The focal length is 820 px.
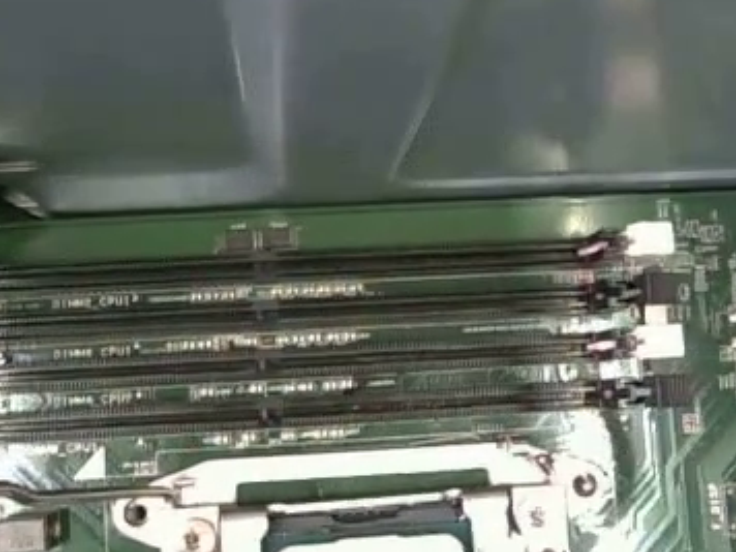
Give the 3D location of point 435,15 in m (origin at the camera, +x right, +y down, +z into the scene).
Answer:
(0.008, -0.030, 0.098)

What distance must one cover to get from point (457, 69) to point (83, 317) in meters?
0.097

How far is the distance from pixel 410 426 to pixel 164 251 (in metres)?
0.064

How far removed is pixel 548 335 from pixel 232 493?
0.074 m

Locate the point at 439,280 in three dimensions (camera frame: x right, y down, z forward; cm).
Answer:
(1.5, 0.1, 17.7)

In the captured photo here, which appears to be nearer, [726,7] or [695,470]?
[726,7]

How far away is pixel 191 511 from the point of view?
0.533ft

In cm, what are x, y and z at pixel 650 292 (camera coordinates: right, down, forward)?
(5.6, 0.3, 16.5)

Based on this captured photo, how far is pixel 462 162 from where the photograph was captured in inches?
6.36

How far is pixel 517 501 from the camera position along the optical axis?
16.8 centimetres

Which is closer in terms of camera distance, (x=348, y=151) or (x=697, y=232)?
(x=348, y=151)

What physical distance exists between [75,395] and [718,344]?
139 mm

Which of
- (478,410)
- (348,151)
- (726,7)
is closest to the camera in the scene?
(726,7)

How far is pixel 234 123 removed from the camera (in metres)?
0.135

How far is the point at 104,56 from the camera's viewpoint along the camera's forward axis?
109 mm

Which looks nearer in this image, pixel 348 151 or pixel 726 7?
pixel 726 7

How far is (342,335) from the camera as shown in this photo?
17.3 centimetres

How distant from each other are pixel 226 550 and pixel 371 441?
0.037m

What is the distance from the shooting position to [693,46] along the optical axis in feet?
0.367

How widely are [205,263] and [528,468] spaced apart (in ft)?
0.263

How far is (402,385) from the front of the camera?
0.568ft

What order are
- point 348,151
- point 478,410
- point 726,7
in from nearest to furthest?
point 726,7 → point 348,151 → point 478,410

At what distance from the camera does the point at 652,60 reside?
0.380ft
